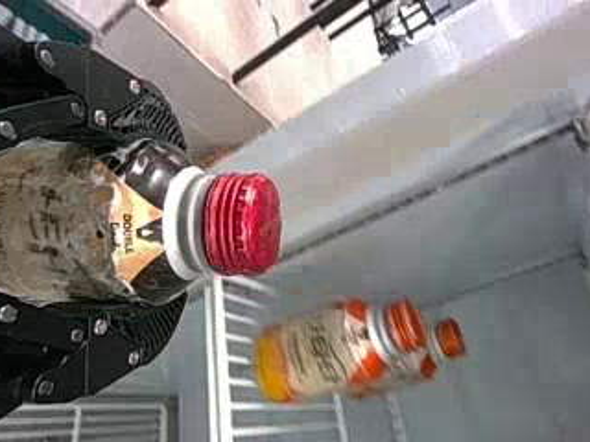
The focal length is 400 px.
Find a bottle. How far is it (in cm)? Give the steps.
Position in the image: (109, 225)
Edges: (131, 144), (131, 299)
Span in the image = 299 - 144 = 155 px
True span ~ 5.2 cm
Depth = focal length * true span / span in the image = 400 * 5.2 / 155 = 13.4 cm
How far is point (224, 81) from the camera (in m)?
1.053
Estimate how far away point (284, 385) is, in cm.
29.8
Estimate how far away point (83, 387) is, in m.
0.115
